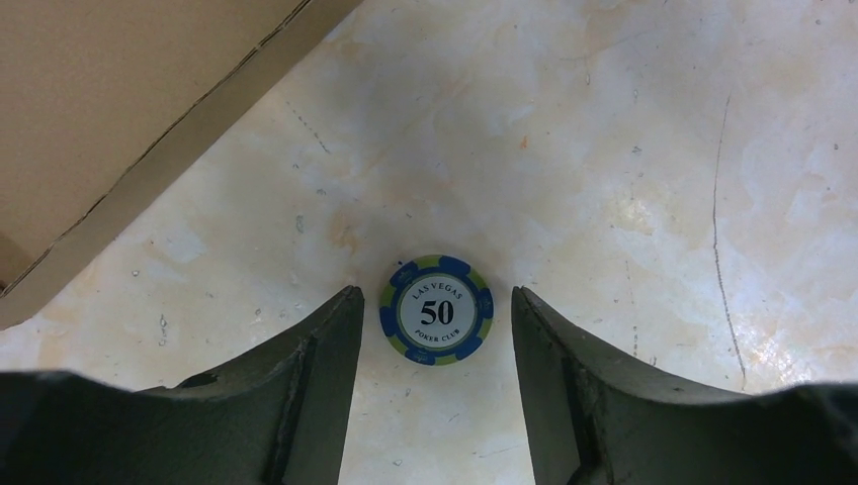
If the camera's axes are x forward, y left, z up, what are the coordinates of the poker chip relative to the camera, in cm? (15.4, 0.0, -2.5)
